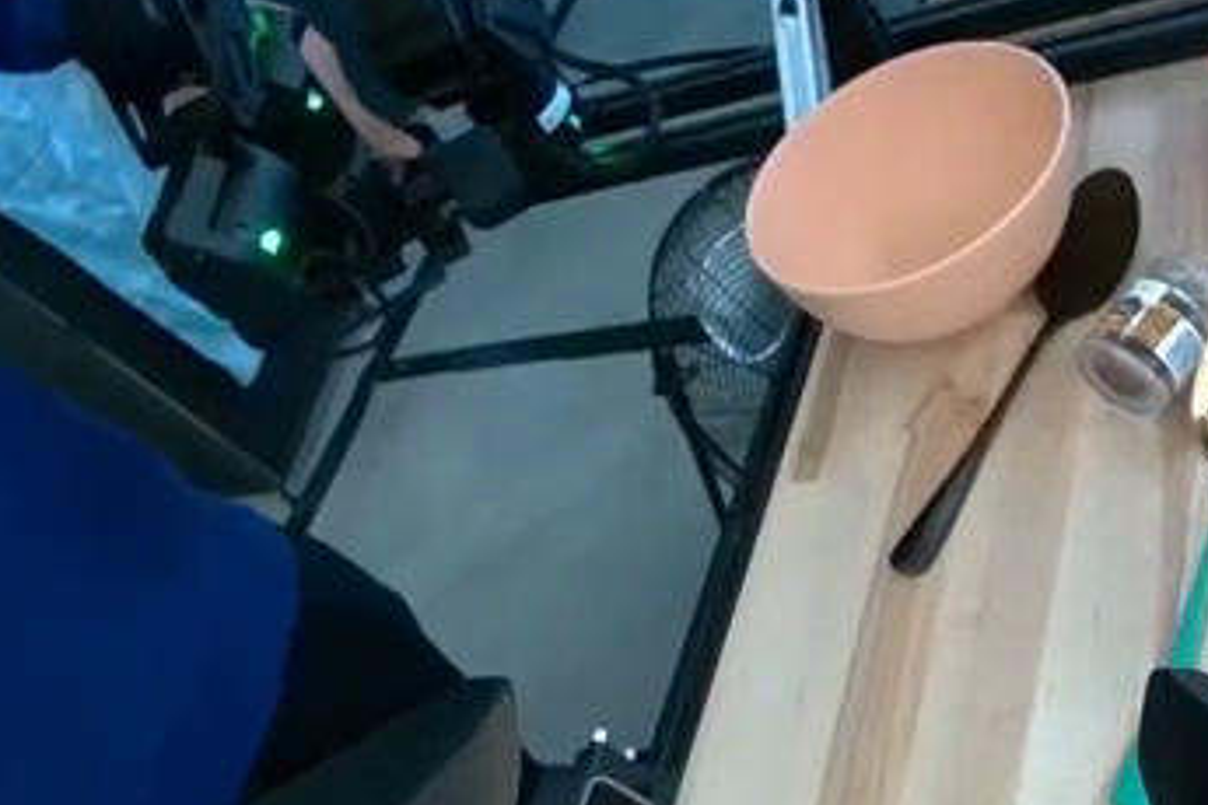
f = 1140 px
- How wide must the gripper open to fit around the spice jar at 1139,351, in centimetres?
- ~3.8 cm.
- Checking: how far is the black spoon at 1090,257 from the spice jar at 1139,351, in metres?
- ~0.085 m.
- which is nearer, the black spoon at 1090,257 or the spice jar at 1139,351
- The spice jar.
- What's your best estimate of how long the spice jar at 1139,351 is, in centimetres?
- ~6.2 cm.
